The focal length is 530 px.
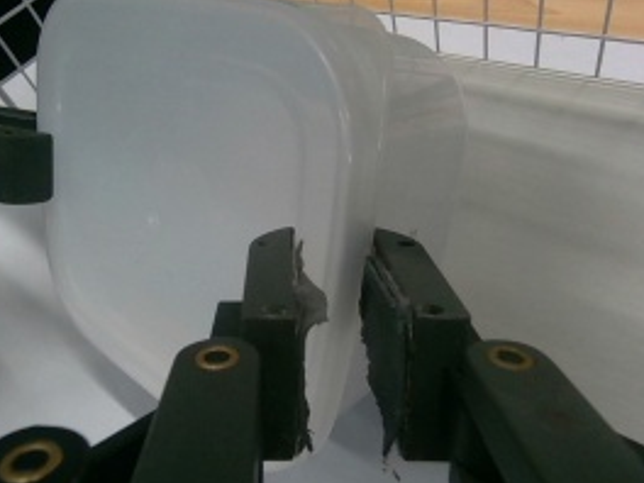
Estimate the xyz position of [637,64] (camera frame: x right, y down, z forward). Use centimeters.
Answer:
(14.6, -8.2, 25.4)

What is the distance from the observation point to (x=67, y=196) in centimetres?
17.2

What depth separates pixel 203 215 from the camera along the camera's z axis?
138 mm

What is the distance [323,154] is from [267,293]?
0.031 meters

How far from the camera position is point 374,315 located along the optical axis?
3.63 inches

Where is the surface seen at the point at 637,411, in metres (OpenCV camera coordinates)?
(0.086, 0.046, 0.150)

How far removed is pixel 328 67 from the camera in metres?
0.094

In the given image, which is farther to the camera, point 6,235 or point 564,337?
point 6,235

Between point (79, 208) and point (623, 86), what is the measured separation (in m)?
0.221

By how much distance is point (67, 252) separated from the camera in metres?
0.179

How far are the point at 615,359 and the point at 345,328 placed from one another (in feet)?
0.324

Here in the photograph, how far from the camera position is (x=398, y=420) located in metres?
0.080

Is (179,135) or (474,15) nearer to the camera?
(179,135)

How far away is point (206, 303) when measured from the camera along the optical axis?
0.468 feet

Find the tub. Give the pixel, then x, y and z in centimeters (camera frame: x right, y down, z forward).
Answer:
[174,159], at (-4.0, -2.2, 14.2)

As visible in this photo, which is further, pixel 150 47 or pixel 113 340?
pixel 113 340

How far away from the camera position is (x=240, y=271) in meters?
0.129

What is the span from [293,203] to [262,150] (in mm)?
15
